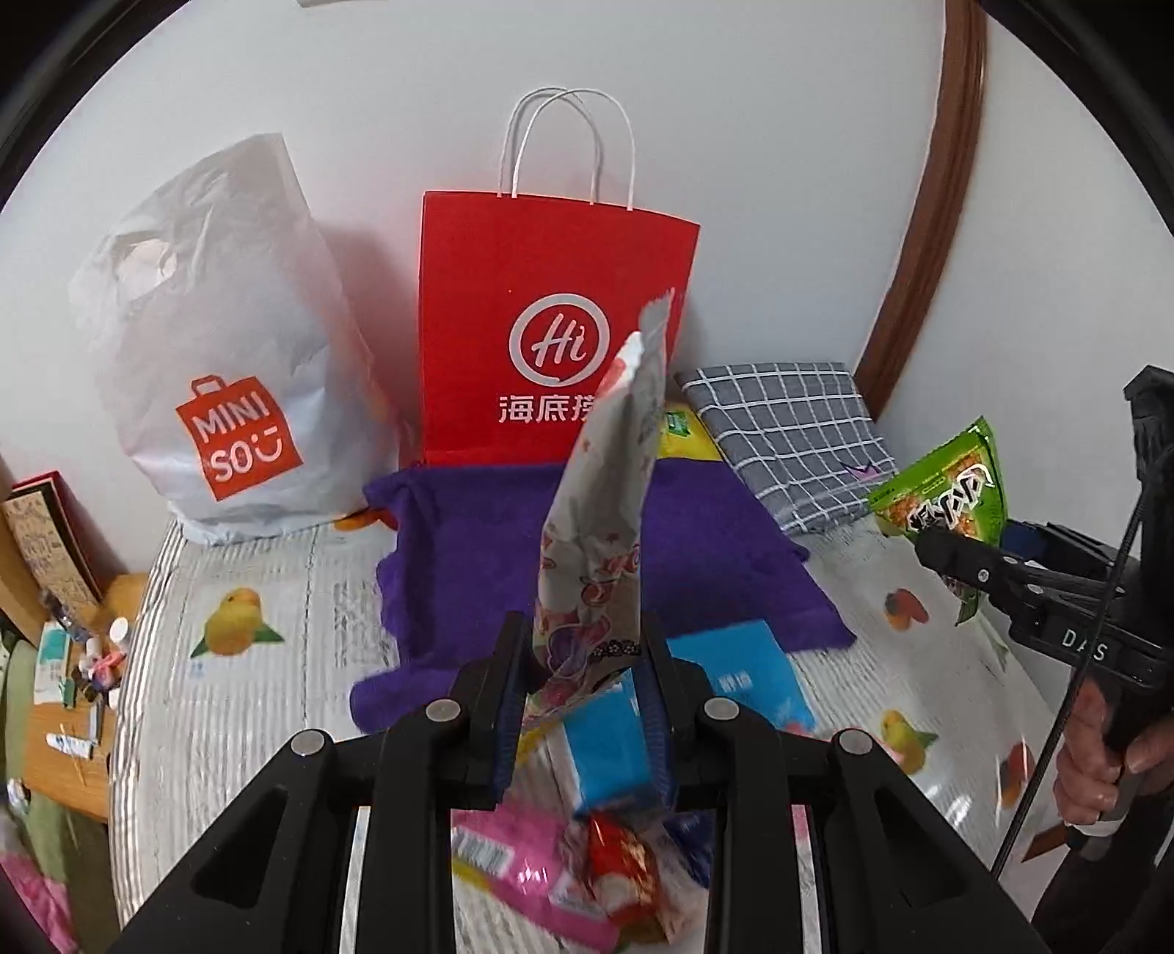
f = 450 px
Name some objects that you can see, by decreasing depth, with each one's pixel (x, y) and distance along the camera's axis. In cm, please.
1. gray checkered cloth: [803, 437]; 52.7 cm
2. yellow snack package: [683, 434]; 47.9 cm
3. purple cloth: [466, 555]; 36.2 cm
4. red paper bag: [526, 302]; 31.8 cm
5. blue snack package: [608, 768]; 19.8 cm
6. blue snack package: [693, 834]; 19.3 cm
7. red snack package: [624, 881]; 15.6 cm
8. pink snack package: [524, 856]; 14.7 cm

